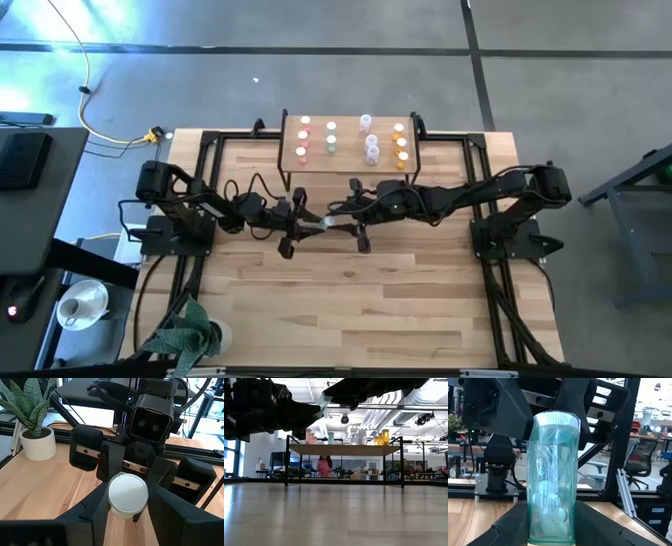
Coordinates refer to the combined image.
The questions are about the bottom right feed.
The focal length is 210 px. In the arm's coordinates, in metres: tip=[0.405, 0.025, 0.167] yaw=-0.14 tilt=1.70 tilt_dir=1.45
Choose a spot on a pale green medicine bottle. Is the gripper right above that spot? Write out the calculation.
Pale green medicine bottle: at (552, 479)
Where the gripper would land: (553, 510)
Gap right in the picture: about -0.002 m
Gap up in the picture: about -0.005 m, ignoring height (the point only appears above the landing spot because of the viewpoint)
Picture right, in the arm's axes = (cos(yaw), sin(yaw)) = (cos(-0.14), sin(-0.14)) = (0.990, -0.140)
Picture up, in the arm's axes = (-sin(yaw), cos(yaw)) = (0.140, 0.990)
Move = gap right * picture right + gap up * picture up = -0.002 * (0.990, -0.140) + (-0.005) * (0.140, 0.990) = (-0.003, -0.005) m
Target = tip + move = (0.405, 0.025) + (-0.003, -0.005) = (0.402, 0.020) m
Length of the move = sqrt((-0.003)^2 + (-0.005)^2) = 0.006 m
Lined up (within 0.02 m)? 0.006 < 0.02, so yes
